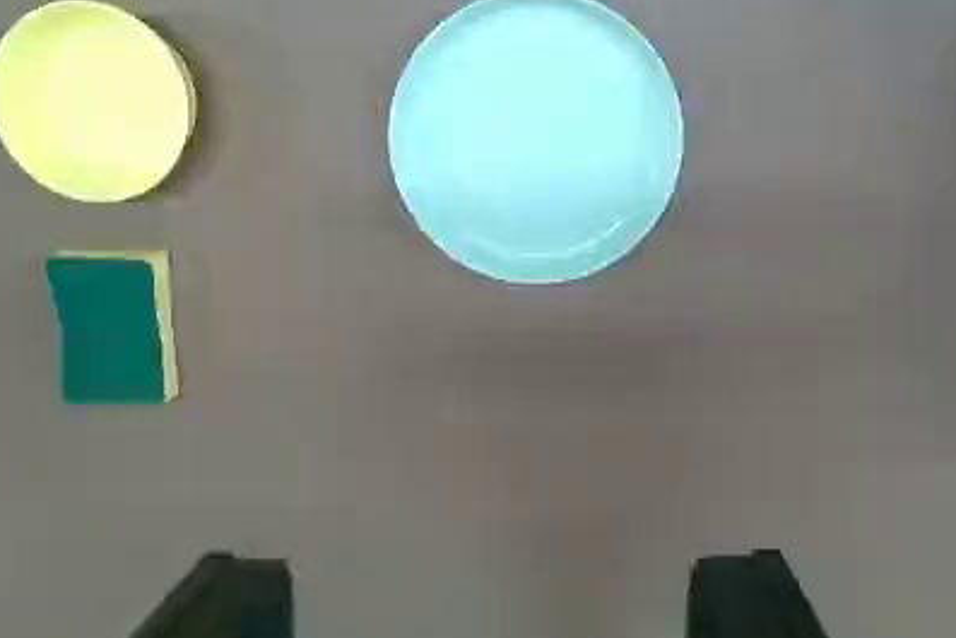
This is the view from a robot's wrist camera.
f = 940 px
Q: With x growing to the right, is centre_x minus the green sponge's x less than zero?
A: no
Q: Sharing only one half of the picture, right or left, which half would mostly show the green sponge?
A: left
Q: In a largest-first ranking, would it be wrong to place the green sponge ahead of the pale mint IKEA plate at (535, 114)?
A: yes
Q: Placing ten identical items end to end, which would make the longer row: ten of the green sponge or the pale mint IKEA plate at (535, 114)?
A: the pale mint IKEA plate
